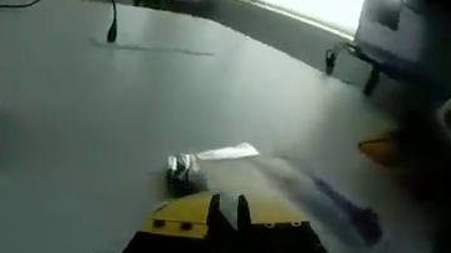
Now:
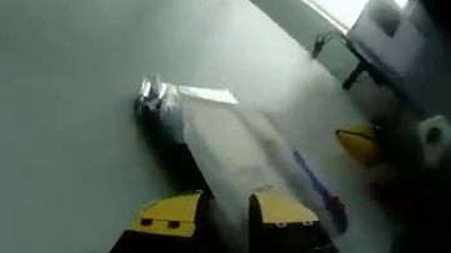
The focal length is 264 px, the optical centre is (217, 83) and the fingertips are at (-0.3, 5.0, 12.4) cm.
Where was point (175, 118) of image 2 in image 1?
[200, 181]
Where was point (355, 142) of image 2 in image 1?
[379, 149]
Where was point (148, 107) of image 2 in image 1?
[179, 179]
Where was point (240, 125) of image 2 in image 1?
[260, 173]
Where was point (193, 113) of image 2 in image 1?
[214, 173]
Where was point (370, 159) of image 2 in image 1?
[396, 164]
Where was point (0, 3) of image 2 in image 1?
[28, 116]
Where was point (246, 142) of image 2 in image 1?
[267, 186]
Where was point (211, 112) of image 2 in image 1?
[233, 167]
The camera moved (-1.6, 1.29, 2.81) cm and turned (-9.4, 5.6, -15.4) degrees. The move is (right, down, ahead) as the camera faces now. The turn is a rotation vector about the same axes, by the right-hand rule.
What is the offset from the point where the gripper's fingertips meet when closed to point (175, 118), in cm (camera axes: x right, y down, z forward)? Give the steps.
In image 1: (200, 181)
Lens distortion: too large to triangulate
Depth ≈ 17.0 cm
Right of the camera = (x - centre x) × depth / focal length = (175 - 217) × 17.0 / 264 = -2.7 cm
Down from the camera = (y - centre y) × depth / focal length = (118 - 83) × 17.0 / 264 = 2.3 cm
Offset = (right, down, depth) - fingertips = (-2.7, 2.3, 17.0) - (-0.3, 5.0, 12.4) = (-2.4, -2.7, 4.6) cm
Is that point where the fingertips would close? no
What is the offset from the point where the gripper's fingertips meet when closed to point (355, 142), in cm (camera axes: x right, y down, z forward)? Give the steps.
In image 1: (379, 149)
Lens distortion: too large to triangulate
Depth ≈ 28.1 cm
Right of the camera ≈ 16.7 cm
Down from the camera ≈ 7.1 cm
Offset = (right, down, depth) - fingertips = (16.7, 7.1, 28.1) - (-0.3, 5.0, 12.4) = (17.0, 2.1, 15.7) cm
Is that point where the fingertips would close? no
